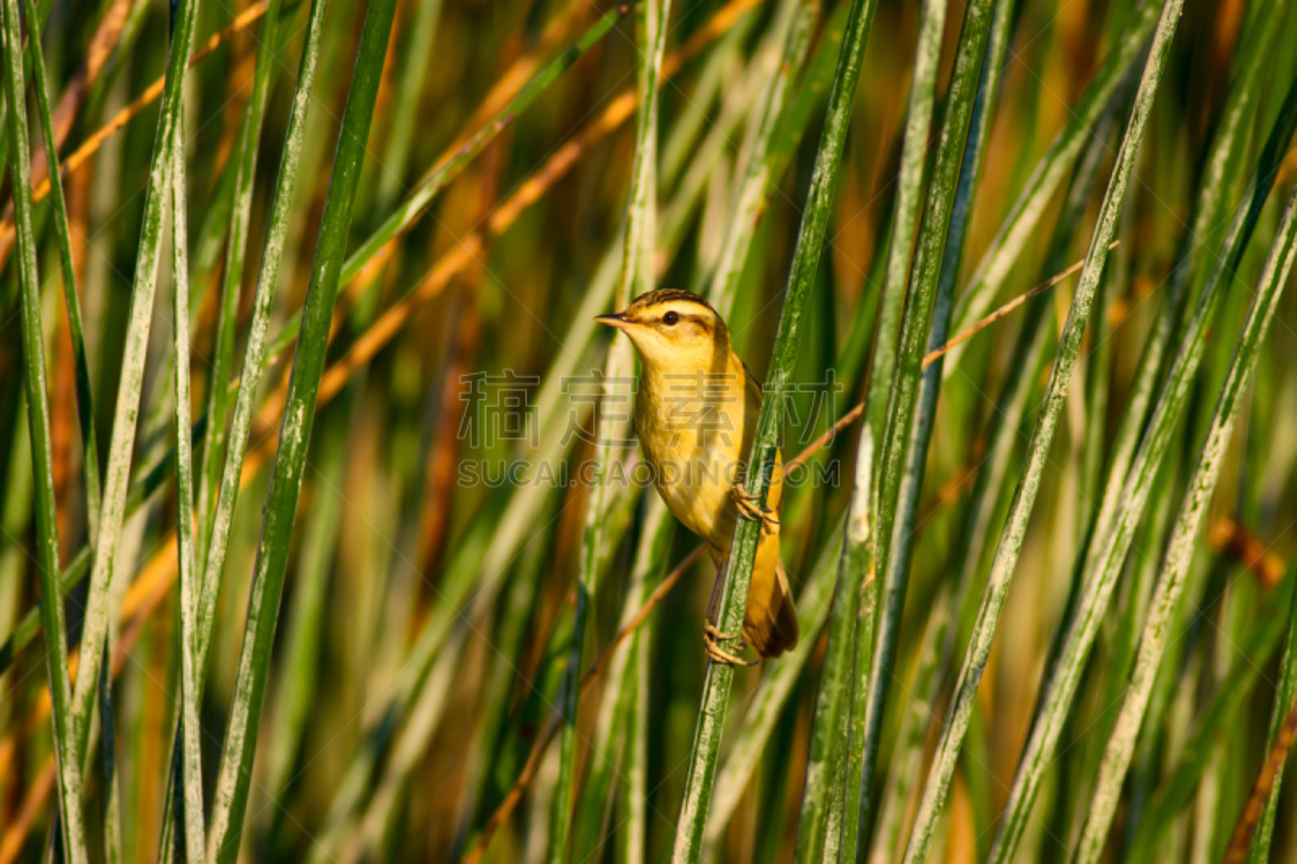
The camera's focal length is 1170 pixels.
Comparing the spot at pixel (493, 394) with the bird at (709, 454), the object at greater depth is the spot at pixel (493, 394).
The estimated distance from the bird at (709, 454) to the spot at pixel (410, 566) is 11.1 centimetres.
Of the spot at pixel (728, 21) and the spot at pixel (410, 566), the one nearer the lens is the spot at pixel (728, 21).
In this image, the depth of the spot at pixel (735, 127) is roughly 32.6 centimetres.
